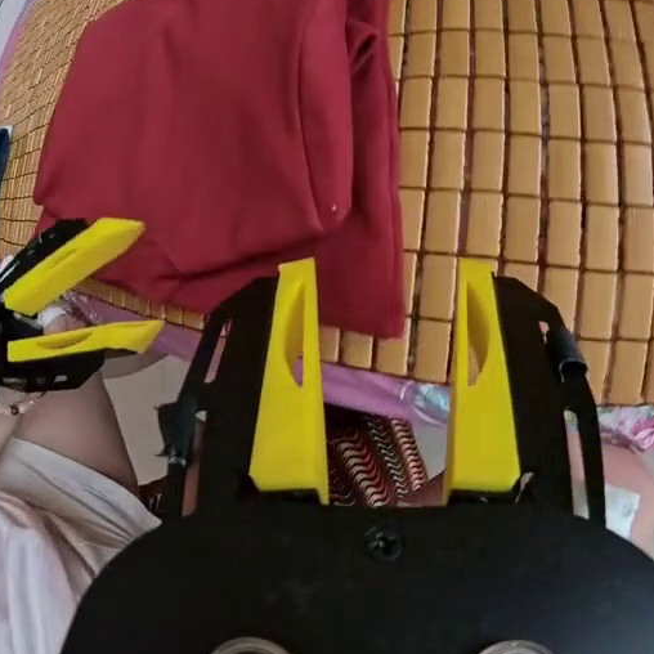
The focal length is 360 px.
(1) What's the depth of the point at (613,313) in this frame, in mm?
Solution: 159 mm.
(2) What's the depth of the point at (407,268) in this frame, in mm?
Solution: 208 mm.
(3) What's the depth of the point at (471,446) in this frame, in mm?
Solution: 65 mm.
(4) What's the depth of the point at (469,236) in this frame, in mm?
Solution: 190 mm.
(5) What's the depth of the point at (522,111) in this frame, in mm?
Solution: 165 mm.
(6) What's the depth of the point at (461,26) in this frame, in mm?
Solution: 170 mm.
